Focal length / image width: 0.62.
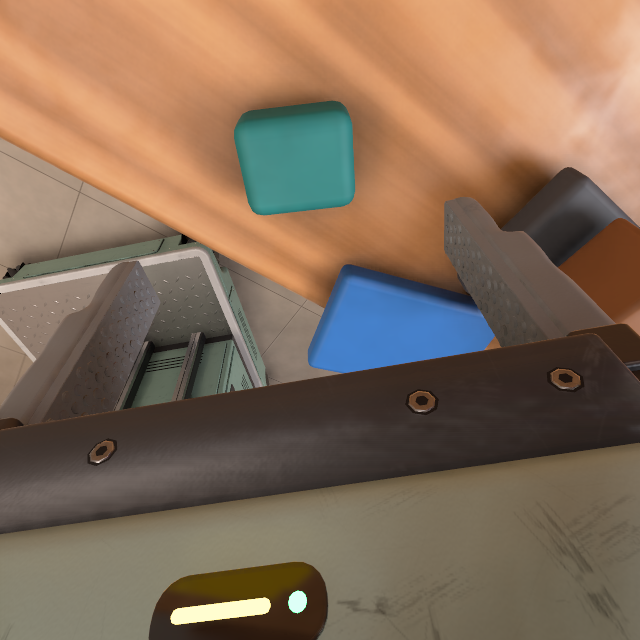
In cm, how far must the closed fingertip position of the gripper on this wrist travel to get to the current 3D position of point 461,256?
5.9

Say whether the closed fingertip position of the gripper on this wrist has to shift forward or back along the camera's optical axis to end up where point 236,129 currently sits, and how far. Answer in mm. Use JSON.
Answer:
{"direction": "forward", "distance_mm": 48}

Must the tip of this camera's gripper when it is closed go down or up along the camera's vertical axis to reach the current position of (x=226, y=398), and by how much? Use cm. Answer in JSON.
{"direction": "down", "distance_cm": 3.7}

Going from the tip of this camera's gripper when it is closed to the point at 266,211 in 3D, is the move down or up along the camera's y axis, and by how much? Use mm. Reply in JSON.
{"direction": "up", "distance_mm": 35}

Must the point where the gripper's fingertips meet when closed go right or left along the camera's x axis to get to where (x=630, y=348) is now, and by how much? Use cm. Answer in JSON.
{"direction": "right", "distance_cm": 6.7}

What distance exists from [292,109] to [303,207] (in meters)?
0.048

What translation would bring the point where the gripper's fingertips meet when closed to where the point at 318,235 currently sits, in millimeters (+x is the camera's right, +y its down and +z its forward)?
(9, -32, 119)

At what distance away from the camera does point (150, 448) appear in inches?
2.47

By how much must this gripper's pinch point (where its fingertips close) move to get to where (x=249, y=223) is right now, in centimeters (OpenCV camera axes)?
(-3.6, -3.8, 11.2)

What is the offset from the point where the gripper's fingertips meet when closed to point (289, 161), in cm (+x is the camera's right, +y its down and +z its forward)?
(-0.5, -5.6, 5.5)

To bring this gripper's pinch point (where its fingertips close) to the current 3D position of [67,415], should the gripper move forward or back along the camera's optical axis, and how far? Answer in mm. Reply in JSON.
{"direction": "back", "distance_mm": 52}

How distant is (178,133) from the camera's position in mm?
227

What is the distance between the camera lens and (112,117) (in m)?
0.220

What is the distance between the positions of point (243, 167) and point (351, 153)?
0.056 m

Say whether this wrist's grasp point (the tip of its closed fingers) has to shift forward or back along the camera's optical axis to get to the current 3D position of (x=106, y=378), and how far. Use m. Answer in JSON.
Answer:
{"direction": "back", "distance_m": 0.033}

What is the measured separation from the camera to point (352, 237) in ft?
0.892

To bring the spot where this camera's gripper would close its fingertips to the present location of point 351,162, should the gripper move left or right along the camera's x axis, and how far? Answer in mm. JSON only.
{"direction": "right", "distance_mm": 26}

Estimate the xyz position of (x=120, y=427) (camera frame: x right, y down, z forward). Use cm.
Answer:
(-3.3, 1.8, 6.7)

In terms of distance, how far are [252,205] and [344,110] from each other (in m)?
0.067

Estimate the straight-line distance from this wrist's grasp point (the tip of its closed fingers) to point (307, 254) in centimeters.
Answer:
13.0
